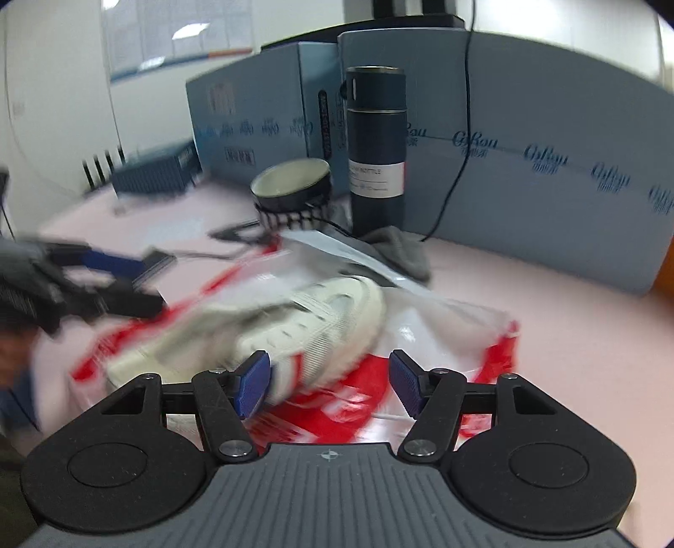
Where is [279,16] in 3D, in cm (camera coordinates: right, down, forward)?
(-40.8, -231.7, 200.7)

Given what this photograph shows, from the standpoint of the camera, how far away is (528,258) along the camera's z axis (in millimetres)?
357

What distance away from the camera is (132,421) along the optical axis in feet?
0.186

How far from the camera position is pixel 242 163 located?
64.3 cm

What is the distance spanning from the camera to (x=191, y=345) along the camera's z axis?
0.693 feet

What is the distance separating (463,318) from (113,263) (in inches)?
12.10

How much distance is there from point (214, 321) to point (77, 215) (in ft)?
2.950

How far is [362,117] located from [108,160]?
1.869 metres

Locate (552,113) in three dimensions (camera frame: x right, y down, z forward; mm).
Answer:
(250, -185, 243)

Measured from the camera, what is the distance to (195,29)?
158.7 cm

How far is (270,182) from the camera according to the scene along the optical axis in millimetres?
460

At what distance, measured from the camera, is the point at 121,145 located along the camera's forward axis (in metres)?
1.608

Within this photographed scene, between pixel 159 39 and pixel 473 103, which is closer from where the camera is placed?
pixel 473 103

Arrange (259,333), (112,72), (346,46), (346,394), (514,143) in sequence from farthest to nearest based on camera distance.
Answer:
(112,72)
(346,46)
(514,143)
(346,394)
(259,333)

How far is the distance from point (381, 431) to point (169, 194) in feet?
2.306

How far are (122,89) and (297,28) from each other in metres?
1.699

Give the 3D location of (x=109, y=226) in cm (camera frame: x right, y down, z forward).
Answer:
(-50.0, -12.6, 59.5)

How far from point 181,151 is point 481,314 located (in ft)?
2.291

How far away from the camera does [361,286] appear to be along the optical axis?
259 millimetres

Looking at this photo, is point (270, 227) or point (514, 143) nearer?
point (514, 143)

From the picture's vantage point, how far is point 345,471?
1.88 inches

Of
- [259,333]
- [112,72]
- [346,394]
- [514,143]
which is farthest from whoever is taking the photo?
[112,72]

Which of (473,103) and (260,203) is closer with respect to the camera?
(473,103)
